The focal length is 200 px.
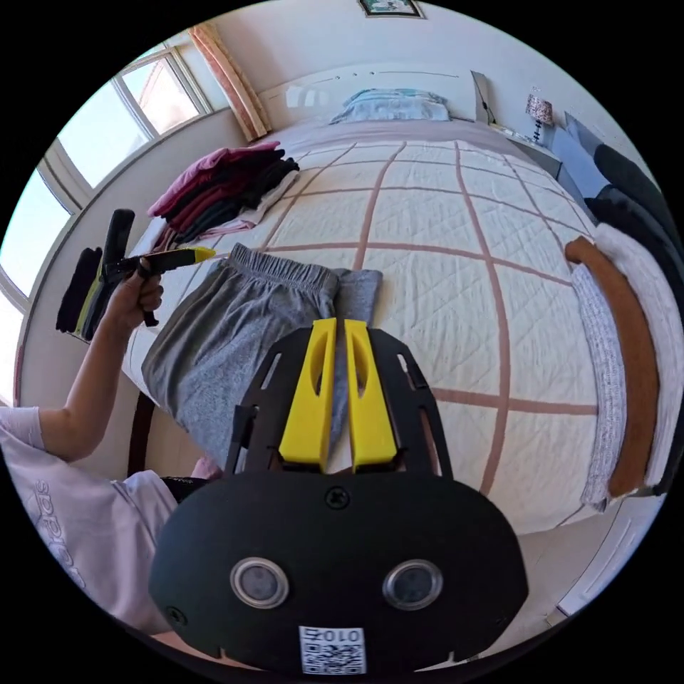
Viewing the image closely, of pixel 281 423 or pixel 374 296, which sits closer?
pixel 281 423

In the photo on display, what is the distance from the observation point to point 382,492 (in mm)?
46

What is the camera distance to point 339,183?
37.9 centimetres

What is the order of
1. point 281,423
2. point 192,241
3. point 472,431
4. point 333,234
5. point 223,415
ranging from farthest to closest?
point 192,241
point 333,234
point 223,415
point 472,431
point 281,423

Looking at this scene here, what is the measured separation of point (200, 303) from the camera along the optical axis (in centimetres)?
27.5

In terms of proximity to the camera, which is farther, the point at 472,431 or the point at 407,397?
the point at 472,431

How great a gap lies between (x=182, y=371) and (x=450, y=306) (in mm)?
384

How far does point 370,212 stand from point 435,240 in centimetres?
13.3

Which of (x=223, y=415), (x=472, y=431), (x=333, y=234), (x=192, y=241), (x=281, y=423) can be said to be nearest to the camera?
(x=281, y=423)

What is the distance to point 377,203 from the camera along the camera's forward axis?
0.315 metres

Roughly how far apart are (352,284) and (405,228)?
145mm

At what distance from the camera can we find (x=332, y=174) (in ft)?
1.353

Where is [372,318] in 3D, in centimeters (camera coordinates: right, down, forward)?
(3.5, -3.7, 22.3)

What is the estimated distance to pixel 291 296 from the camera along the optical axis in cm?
23.6

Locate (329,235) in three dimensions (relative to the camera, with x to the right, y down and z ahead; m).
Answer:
(-0.021, -0.192, 0.302)

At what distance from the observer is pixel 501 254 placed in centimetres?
22.1

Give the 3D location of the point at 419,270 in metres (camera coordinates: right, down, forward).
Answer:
(0.101, -0.104, 0.238)

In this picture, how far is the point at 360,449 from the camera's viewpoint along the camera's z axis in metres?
0.062

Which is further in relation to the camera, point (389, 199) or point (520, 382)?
point (389, 199)

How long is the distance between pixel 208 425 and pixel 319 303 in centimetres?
21.2

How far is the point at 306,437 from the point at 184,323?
1.088 feet

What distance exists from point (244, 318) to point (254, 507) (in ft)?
0.823

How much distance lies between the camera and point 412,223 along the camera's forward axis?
0.275m
